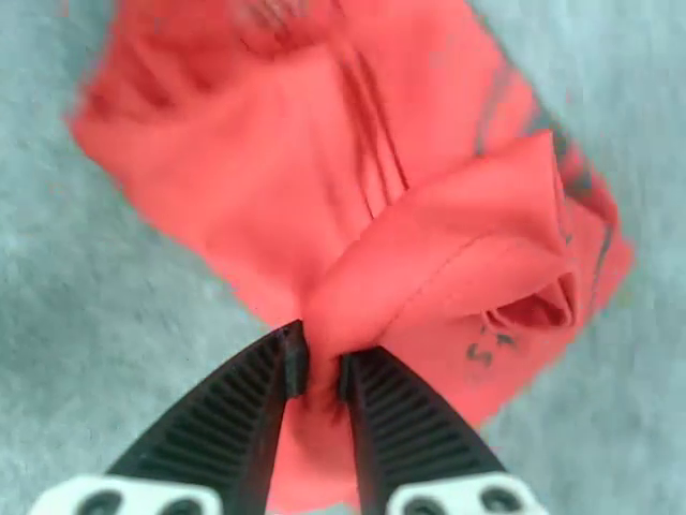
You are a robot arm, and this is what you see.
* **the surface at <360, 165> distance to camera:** 7 in
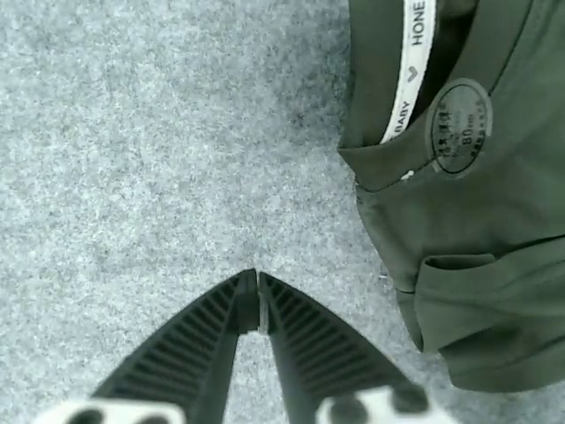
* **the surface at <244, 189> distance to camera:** 7 in
